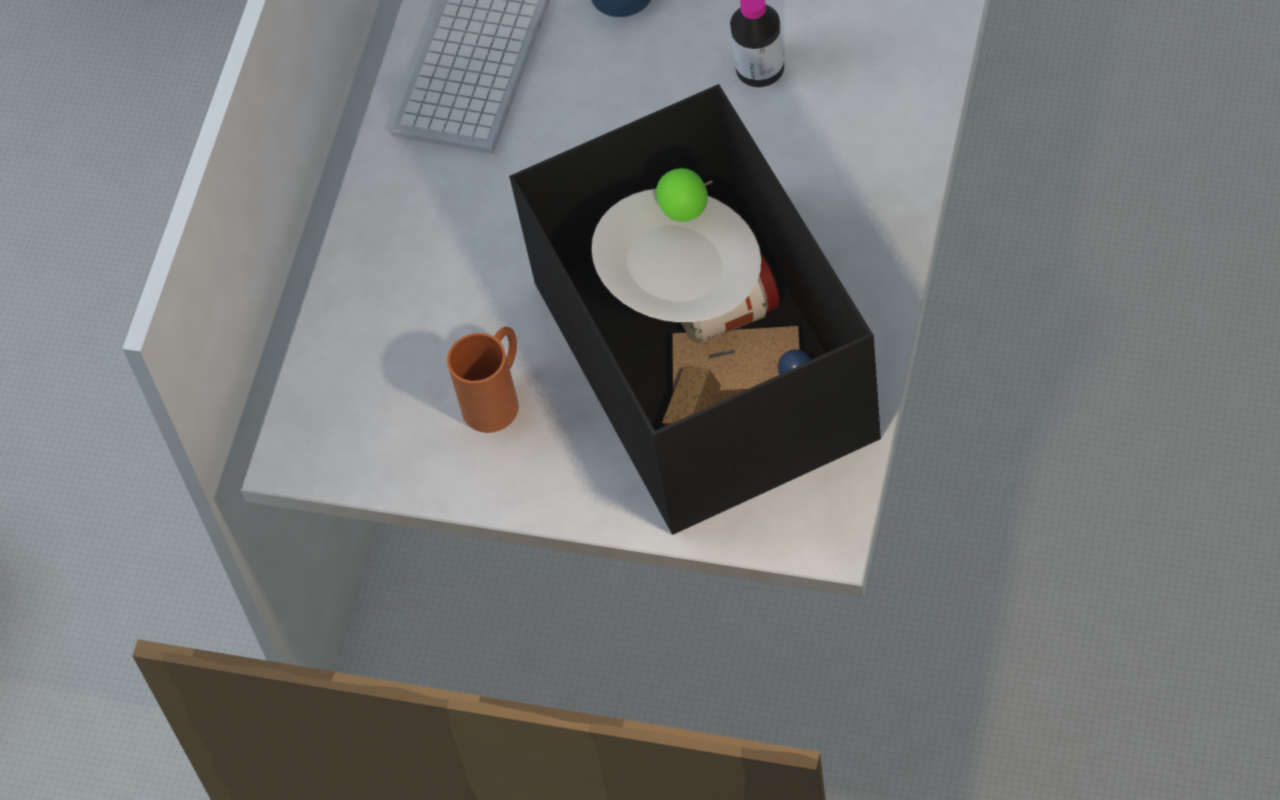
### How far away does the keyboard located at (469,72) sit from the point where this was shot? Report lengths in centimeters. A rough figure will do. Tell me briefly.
376 cm from the camera.

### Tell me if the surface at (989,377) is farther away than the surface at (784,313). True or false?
true

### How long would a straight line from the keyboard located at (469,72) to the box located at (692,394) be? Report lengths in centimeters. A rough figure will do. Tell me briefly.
I'd say 60 cm.

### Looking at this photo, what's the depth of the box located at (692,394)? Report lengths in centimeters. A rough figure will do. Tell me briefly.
Approximately 341 cm.

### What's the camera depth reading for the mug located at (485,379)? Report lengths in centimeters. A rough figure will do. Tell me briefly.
Its depth is about 343 cm.

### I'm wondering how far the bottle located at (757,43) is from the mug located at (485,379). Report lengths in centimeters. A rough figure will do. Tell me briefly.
Somewhere around 56 cm.

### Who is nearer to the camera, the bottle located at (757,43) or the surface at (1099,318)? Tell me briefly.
Closer: the bottle located at (757,43)

